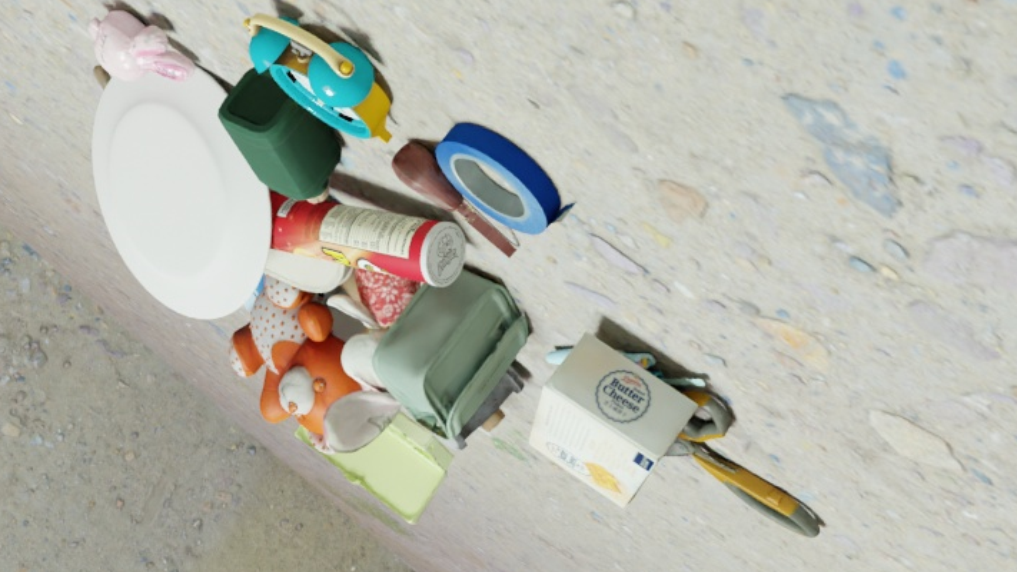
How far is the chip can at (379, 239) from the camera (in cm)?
109.6
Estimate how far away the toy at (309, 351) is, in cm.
130.1
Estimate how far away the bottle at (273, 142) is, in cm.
103.5
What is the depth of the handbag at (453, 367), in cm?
111.3
